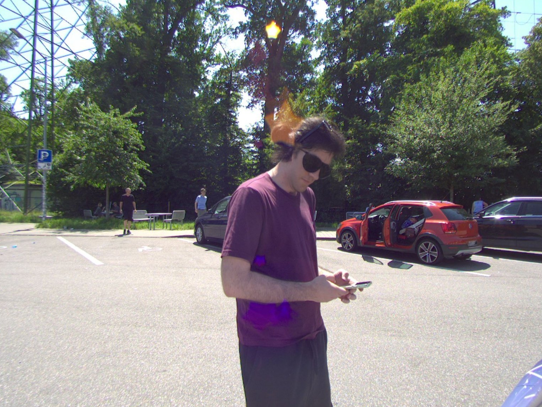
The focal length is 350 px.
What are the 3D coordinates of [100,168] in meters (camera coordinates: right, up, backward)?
(-8.53, 1.70, -17.19)

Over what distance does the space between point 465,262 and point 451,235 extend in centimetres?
90

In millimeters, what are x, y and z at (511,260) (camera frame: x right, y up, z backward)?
(5901, -1349, -8921)

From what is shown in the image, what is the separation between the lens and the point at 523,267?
26.4 feet

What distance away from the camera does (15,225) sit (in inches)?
673

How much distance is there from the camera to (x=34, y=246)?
10.4 m

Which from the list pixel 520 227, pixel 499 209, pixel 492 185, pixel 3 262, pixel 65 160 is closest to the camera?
pixel 3 262

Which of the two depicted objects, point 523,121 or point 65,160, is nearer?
point 523,121

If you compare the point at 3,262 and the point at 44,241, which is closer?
the point at 3,262

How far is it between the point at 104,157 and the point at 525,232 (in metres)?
18.0

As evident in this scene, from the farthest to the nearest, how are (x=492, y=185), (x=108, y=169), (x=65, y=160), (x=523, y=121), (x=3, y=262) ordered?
1. (x=65, y=160)
2. (x=523, y=121)
3. (x=492, y=185)
4. (x=108, y=169)
5. (x=3, y=262)

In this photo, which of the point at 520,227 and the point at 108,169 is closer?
the point at 520,227

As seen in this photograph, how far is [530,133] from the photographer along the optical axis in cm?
2034

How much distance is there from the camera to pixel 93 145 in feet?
55.5

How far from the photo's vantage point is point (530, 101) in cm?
2261

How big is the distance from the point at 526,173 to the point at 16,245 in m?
25.6

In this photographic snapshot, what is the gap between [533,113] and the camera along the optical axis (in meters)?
23.0

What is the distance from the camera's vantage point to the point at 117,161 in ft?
59.6

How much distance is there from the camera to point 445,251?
8248 millimetres

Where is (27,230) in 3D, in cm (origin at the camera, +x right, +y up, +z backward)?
(-1082, -113, -1518)

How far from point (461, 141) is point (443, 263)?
10.4 m

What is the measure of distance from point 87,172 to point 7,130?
5371cm

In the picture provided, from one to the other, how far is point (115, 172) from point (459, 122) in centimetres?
1770
